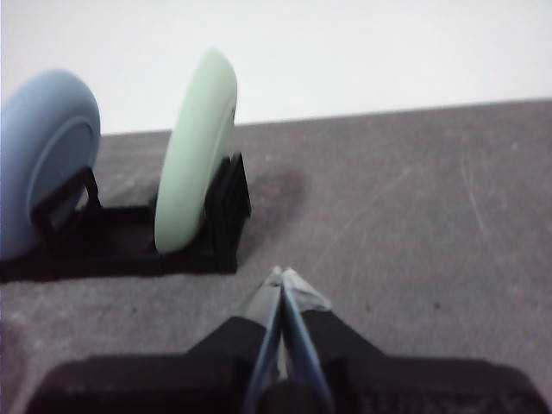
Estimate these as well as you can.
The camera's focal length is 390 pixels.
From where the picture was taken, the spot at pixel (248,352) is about 80 mm away.
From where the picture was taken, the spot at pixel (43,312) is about 348 mm away.
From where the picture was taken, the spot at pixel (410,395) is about 53 mm away.
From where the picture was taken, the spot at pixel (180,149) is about 279 mm away.
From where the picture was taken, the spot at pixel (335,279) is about 345 mm away.
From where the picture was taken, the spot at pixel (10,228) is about 336 mm away.
